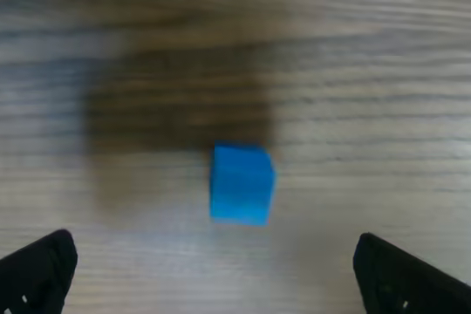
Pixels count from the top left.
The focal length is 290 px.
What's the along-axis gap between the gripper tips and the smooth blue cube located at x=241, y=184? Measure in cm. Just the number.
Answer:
3.2
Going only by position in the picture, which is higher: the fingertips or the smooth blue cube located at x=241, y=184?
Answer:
the smooth blue cube located at x=241, y=184
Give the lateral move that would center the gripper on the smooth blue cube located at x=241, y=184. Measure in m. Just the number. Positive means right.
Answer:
0.011
